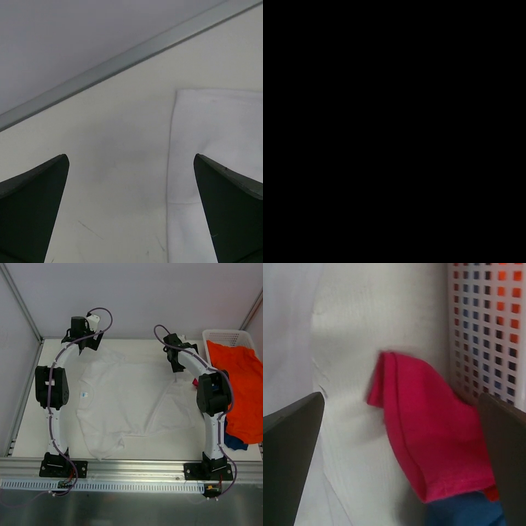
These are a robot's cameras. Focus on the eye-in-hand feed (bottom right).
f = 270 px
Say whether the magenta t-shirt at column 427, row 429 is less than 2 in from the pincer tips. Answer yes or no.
no
